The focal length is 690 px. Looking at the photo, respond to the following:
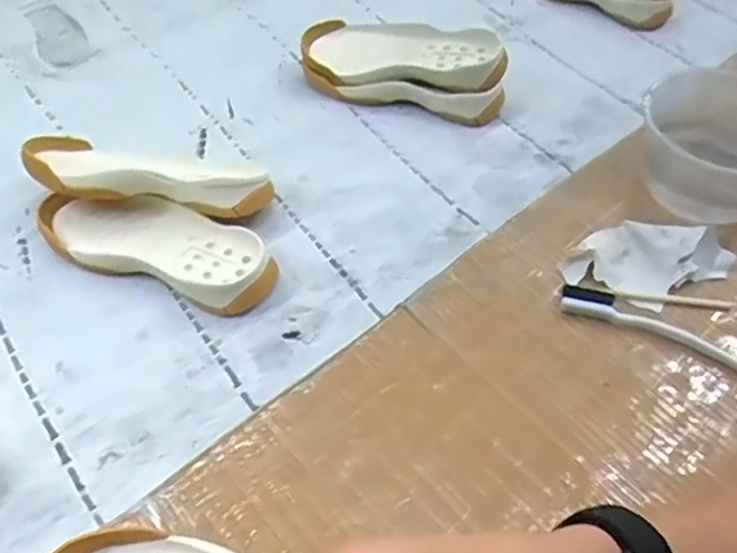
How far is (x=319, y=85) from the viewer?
0.741 meters

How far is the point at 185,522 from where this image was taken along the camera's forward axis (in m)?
0.422

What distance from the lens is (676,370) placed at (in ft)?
1.572

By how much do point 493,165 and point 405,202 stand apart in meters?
0.100

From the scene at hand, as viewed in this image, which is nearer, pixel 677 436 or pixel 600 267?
pixel 677 436

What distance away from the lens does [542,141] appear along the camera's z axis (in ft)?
2.272

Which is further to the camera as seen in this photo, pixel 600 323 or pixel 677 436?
pixel 600 323

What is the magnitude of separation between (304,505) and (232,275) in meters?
0.211

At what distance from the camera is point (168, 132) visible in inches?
27.49

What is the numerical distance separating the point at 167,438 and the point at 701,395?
37.6cm

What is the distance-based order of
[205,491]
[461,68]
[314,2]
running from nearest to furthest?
[205,491]
[461,68]
[314,2]

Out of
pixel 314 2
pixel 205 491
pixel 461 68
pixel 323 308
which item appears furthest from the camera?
pixel 314 2

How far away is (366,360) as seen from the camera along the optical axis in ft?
1.607

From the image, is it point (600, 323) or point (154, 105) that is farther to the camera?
point (154, 105)

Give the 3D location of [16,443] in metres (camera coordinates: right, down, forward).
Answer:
(-0.245, 0.116, 0.498)

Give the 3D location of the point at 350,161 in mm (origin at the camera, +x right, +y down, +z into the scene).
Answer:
(-17, -113, 675)

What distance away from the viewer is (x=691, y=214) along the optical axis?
0.559 m

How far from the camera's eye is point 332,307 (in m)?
0.561

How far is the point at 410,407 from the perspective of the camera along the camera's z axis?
1.537 ft

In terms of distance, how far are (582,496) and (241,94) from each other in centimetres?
53.1

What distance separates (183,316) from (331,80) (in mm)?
313

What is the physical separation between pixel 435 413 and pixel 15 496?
285 millimetres

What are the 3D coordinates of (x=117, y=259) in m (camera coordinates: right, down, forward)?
(-0.204, -0.014, 0.577)
